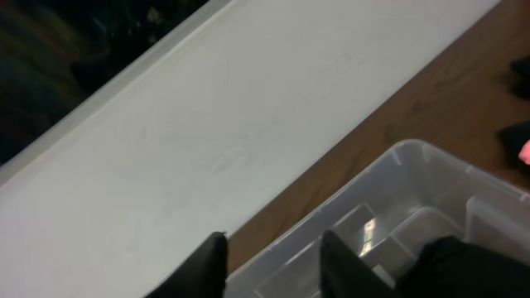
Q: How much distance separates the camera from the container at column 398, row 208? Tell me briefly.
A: 38.6cm or so.
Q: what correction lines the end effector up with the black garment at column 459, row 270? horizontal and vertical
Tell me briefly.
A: Slide 20.3cm to the right and 16.5cm down.
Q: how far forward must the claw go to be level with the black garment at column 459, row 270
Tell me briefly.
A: 12.5cm along the approach axis.
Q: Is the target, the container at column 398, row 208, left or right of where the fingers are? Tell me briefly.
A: Right, no doubt.
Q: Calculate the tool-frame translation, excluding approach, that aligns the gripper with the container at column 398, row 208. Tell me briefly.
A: It's 19.0cm to the right and 17.3cm down.
